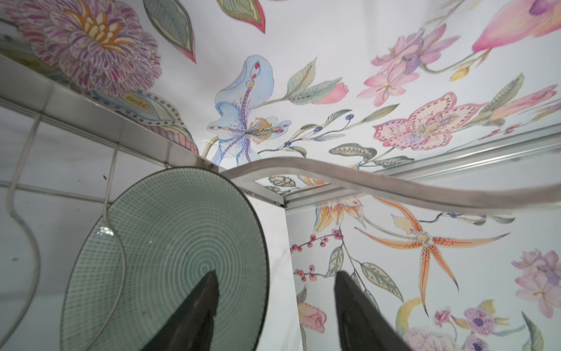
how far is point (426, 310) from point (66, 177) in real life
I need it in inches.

21.9 in

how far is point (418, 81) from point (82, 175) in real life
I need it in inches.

13.4 in

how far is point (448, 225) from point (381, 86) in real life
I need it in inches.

13.4 in

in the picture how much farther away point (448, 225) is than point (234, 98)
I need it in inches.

7.6 in

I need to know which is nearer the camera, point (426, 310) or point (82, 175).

point (82, 175)

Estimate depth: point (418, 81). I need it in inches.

9.6 in

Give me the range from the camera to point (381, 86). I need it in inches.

9.7 in

